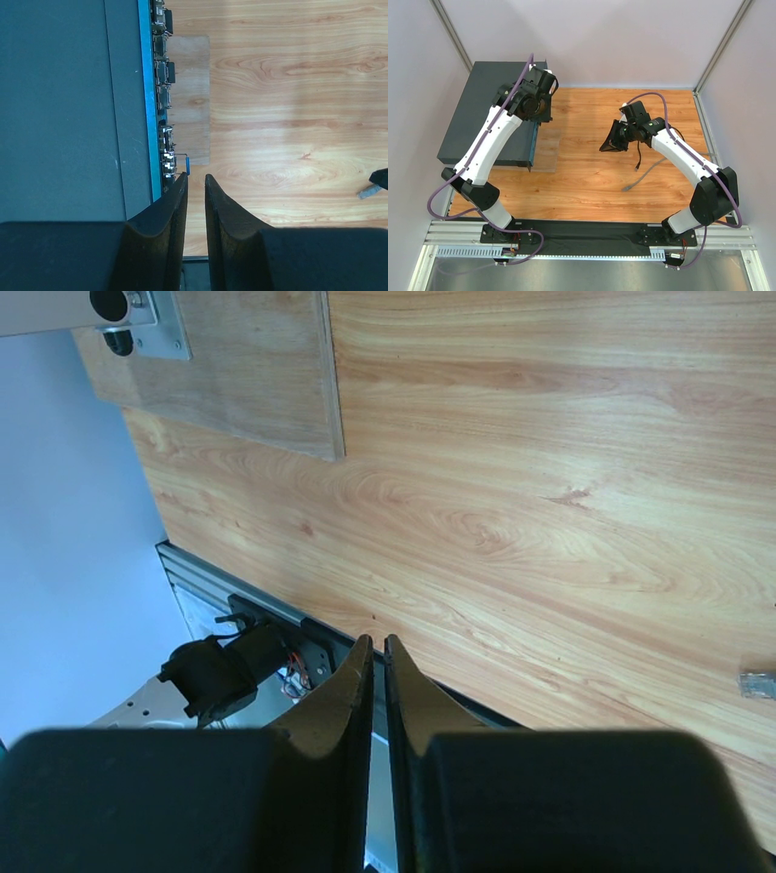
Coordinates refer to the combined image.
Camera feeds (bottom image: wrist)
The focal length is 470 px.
In this image, the loose grey plug near x=757, y=683 sits on the gripper's right.
